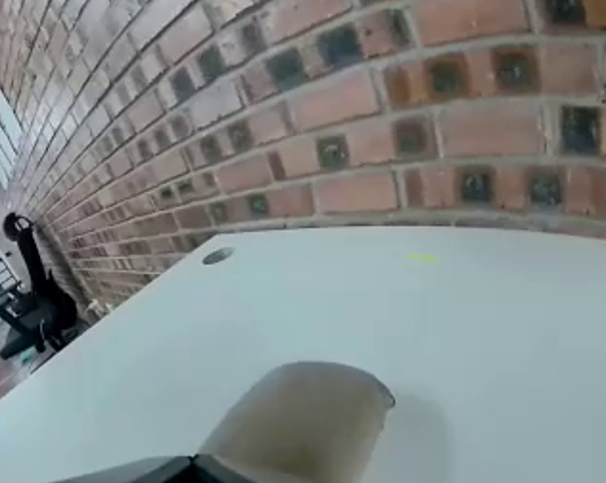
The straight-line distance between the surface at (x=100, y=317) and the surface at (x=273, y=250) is one thousand six hundred thirty-five millimetres.
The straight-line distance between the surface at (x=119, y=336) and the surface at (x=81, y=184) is seven hundred forty-two millimetres.
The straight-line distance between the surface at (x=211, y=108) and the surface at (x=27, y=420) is five hundred twenty millimetres.
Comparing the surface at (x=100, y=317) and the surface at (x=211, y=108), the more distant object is the surface at (x=100, y=317).
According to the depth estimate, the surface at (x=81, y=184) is seven hundred eighty-five millimetres from the camera.
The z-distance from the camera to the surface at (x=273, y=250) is four hundred thirty-seven millimetres.
